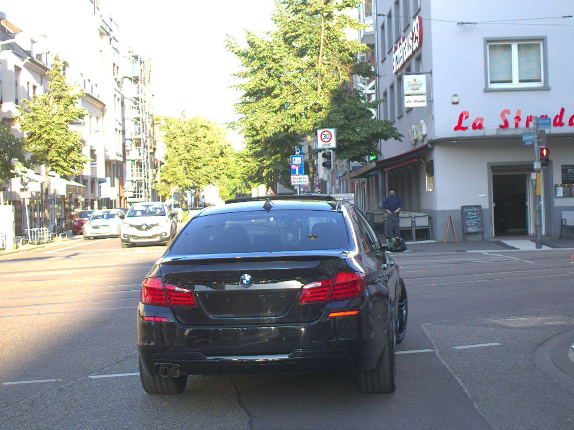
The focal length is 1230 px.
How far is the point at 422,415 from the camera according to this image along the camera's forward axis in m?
8.33

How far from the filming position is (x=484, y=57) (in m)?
38.9

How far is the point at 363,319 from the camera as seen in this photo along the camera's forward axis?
807cm

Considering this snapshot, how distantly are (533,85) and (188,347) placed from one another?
1277 inches

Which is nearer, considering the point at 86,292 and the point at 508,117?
the point at 86,292

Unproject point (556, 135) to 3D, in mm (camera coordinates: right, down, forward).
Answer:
(7363, -2156, 33637)

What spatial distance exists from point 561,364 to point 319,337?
3.42m

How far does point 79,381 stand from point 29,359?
148cm

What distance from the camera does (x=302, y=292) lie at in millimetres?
8034

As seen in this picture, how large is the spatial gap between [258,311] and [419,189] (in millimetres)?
39918

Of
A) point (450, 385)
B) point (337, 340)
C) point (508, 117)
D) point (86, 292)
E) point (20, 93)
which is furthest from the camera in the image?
point (20, 93)

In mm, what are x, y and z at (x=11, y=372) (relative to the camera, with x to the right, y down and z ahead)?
(-2401, 1365, 10709)

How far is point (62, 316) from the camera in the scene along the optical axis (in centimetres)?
1544

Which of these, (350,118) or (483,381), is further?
(350,118)

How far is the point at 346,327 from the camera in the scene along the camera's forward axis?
316 inches

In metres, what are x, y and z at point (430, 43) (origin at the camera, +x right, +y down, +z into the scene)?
(4.82, -5.73, 41.35)

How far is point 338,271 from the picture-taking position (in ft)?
26.7

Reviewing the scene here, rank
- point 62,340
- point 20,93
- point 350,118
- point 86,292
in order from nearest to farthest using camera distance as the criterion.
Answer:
point 62,340, point 86,292, point 350,118, point 20,93

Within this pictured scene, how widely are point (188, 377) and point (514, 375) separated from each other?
3186mm

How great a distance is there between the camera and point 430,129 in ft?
137

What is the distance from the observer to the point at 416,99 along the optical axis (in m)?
47.7

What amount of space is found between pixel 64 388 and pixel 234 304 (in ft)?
7.86

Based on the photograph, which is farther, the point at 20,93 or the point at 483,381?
the point at 20,93
